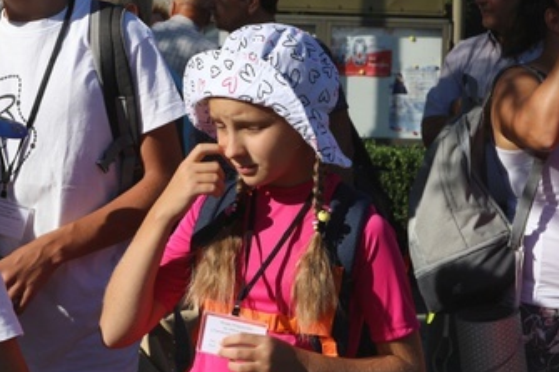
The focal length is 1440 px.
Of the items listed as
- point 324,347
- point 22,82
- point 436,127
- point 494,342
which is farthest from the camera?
point 436,127

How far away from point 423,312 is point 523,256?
4499 mm

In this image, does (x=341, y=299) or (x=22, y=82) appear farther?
(x=22, y=82)

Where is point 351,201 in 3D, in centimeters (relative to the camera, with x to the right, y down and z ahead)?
(15, 3, 298)

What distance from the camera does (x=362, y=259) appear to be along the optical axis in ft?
9.59

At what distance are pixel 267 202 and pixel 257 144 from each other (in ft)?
0.70

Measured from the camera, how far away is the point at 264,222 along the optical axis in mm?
3039

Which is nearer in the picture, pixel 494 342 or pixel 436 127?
pixel 494 342

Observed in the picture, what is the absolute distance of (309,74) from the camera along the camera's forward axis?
2907 millimetres

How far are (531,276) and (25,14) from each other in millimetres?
1835

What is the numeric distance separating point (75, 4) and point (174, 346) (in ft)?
5.53

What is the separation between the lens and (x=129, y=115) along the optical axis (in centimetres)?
342

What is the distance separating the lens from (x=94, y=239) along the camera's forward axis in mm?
3322

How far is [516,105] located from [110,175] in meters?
1.42

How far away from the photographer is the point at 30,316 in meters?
3.39

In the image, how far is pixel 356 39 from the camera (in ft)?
41.3

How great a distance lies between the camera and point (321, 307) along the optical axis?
9.39 ft

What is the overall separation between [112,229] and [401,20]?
9.40 metres

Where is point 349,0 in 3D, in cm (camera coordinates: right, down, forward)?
(62, -164, 1271)

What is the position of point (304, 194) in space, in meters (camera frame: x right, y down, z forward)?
(0.05, 0.02, 3.04)

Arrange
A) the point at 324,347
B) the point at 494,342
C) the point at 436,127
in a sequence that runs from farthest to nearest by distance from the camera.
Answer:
the point at 436,127, the point at 494,342, the point at 324,347

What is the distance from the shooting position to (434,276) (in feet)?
14.7
